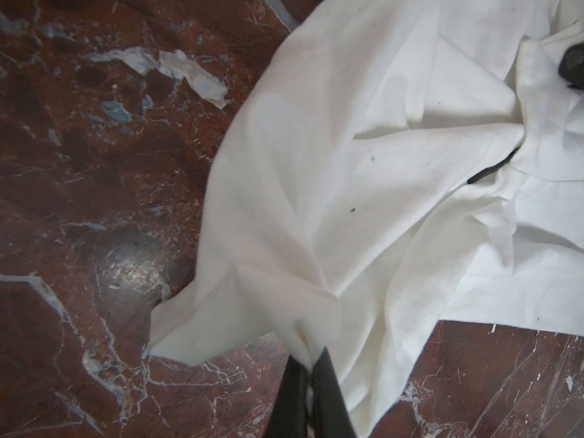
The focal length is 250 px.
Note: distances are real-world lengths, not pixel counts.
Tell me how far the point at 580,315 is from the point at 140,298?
1.266 ft

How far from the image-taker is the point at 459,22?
5.63 inches

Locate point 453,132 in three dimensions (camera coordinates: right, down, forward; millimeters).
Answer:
(96, -48, 141)

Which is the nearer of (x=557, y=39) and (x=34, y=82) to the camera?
(x=34, y=82)

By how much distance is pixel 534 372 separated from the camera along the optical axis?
10.02 inches

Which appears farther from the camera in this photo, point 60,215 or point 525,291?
point 525,291

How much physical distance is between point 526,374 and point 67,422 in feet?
1.272

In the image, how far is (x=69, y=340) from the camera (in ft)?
0.439

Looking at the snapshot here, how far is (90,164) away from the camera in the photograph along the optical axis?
0.121 m

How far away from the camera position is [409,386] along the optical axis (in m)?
0.203

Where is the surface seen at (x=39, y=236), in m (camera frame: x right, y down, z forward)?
(-0.111, 0.007, 0.122)

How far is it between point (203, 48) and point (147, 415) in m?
0.185

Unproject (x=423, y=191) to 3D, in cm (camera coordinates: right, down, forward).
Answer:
(7.8, -1.5, 14.4)

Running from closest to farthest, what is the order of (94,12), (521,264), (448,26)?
1. (94,12)
2. (448,26)
3. (521,264)

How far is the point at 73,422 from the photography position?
14.2cm

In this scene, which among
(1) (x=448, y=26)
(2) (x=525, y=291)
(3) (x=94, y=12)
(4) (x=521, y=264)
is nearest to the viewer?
(3) (x=94, y=12)

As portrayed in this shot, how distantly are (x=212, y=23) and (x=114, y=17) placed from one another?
3.9 centimetres

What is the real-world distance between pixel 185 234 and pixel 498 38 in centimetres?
22.1

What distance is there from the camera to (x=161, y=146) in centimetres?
12.7

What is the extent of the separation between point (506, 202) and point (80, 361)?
0.273 meters

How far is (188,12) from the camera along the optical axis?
119mm

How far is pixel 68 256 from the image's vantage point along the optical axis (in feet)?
0.415

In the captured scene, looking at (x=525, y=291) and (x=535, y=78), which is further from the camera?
(x=525, y=291)
